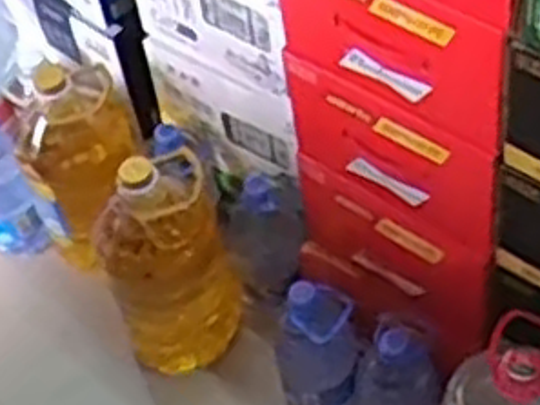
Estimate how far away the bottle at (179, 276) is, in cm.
145.4
